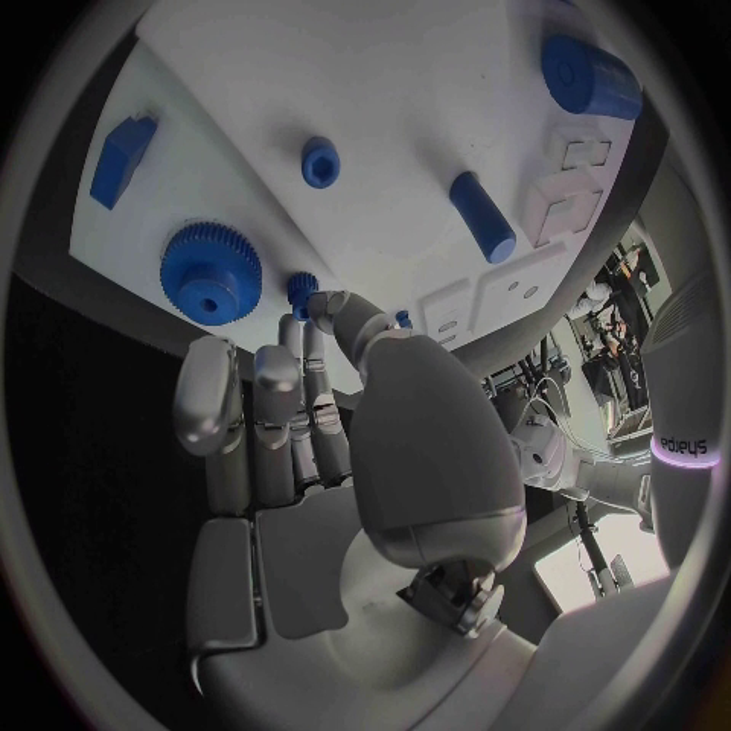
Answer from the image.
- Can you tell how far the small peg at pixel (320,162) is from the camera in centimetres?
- 5.4cm
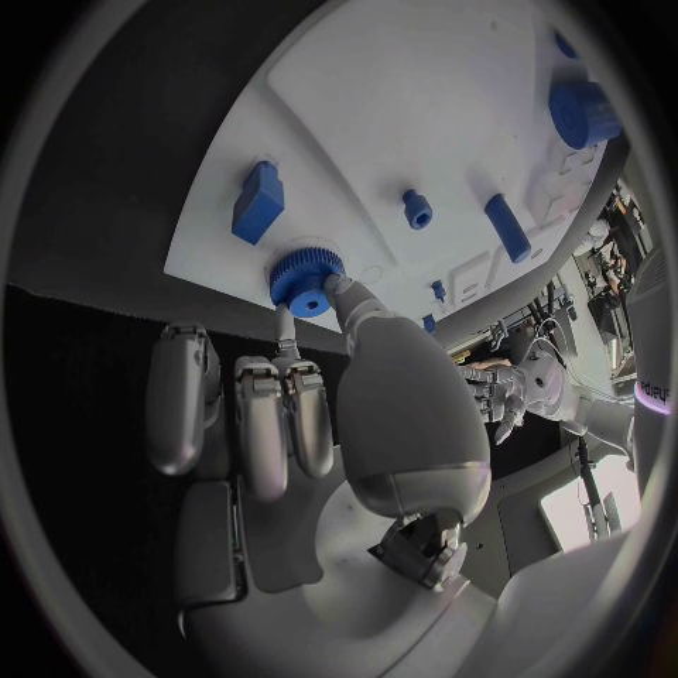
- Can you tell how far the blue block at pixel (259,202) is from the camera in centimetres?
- 6.0cm
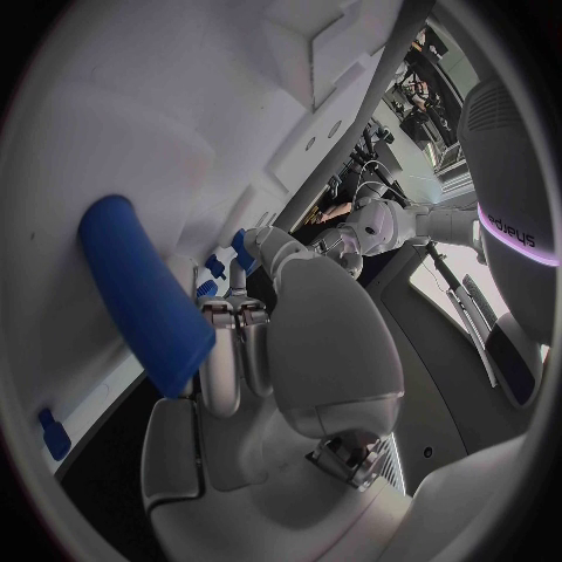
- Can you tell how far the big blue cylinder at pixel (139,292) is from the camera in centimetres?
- 2.4cm
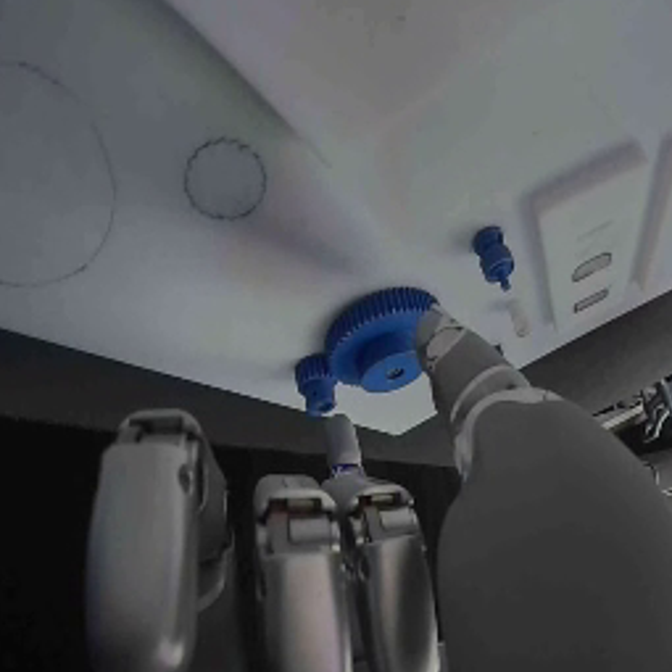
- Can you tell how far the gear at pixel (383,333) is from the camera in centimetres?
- 15.9cm
